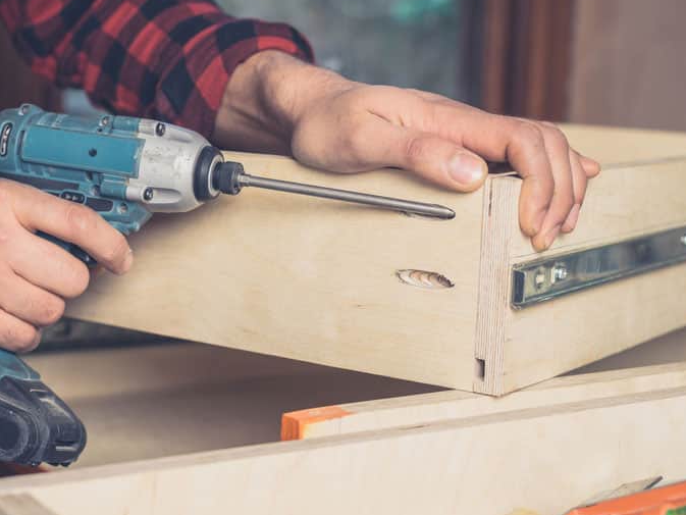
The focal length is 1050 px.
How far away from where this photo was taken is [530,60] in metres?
2.15

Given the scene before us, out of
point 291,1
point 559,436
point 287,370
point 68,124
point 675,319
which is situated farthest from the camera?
point 291,1

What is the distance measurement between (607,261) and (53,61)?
0.66 m

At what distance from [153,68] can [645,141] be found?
58 cm

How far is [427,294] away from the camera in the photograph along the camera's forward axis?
71 cm

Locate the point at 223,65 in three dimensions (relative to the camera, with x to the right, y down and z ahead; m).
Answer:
(-0.11, -0.18, 0.99)

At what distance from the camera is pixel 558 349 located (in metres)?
0.76

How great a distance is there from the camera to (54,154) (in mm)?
779

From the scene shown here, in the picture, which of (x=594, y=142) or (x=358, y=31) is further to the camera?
(x=358, y=31)

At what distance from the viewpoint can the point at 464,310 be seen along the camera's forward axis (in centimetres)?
69

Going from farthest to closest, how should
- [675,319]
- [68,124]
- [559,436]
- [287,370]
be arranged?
1. [287,370]
2. [675,319]
3. [68,124]
4. [559,436]

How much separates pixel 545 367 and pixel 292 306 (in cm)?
19

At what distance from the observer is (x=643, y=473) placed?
694 mm

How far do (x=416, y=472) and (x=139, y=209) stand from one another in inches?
11.9

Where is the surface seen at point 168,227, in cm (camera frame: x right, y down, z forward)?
(-14, -2, 83)

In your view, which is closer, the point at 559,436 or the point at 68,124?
the point at 559,436

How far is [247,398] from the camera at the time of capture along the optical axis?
3.59ft

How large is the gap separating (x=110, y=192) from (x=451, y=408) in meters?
0.30

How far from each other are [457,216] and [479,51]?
154 cm

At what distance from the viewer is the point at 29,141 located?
0.79 meters

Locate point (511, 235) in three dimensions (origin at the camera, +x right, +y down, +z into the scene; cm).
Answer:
(11, -1, 67)

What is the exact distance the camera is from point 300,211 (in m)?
0.76

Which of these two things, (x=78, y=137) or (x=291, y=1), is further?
(x=291, y=1)
